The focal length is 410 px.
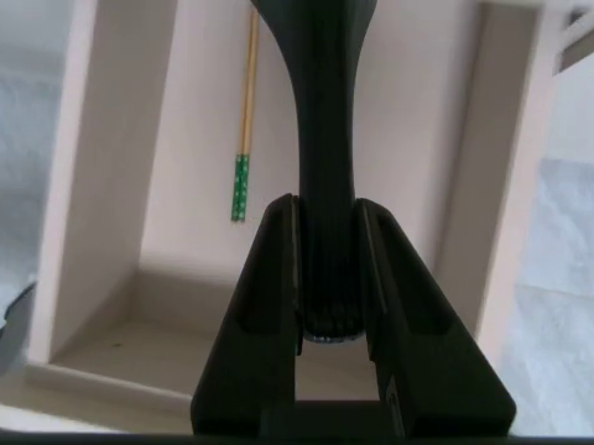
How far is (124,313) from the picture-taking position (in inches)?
16.98

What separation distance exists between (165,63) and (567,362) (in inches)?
34.73

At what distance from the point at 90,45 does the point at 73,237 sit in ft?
0.512

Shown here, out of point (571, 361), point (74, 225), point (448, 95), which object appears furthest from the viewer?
point (571, 361)

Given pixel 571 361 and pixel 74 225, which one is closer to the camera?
pixel 74 225

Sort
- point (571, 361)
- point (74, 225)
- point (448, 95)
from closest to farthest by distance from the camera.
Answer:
point (74, 225)
point (448, 95)
point (571, 361)

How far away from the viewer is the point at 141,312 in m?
0.453

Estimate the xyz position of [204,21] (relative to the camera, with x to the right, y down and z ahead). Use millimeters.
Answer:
(-102, -221, 441)

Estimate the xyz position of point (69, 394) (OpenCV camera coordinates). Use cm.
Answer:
(-18.1, 13.7, 31.8)

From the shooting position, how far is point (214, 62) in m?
0.443

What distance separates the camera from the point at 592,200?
766 mm

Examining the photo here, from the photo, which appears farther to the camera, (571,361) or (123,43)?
(571,361)

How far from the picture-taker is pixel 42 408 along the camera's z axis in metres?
0.295

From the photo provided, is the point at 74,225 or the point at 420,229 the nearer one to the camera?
the point at 74,225

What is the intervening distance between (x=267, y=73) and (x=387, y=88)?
0.132 meters

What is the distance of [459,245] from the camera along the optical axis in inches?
15.36

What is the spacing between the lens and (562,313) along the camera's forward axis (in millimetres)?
782

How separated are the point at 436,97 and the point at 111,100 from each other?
0.326m

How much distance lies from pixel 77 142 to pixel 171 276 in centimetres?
18.9

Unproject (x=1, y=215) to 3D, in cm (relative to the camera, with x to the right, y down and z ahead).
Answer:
(-66.4, -1.5, 89.9)

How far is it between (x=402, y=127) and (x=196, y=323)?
1.036 ft

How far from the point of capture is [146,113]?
416mm

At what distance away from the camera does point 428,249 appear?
17.69 inches
